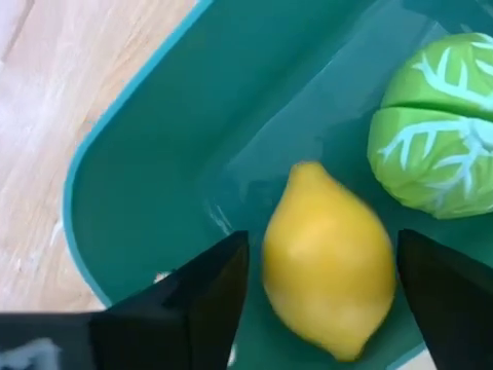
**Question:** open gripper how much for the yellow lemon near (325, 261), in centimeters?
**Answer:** 4.4 centimeters

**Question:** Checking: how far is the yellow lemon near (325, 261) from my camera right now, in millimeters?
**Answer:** 92 millimeters

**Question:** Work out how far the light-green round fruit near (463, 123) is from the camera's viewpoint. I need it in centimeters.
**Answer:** 8.0 centimeters

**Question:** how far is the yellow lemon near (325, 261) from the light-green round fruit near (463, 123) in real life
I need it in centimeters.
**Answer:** 5.0 centimeters

